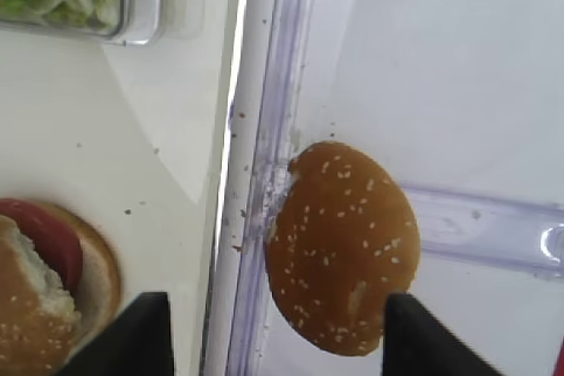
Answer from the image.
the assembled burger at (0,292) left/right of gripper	left
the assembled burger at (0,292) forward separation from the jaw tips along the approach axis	4.2 in
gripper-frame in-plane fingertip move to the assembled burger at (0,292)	left by 4.5 in and down by 2.2 in
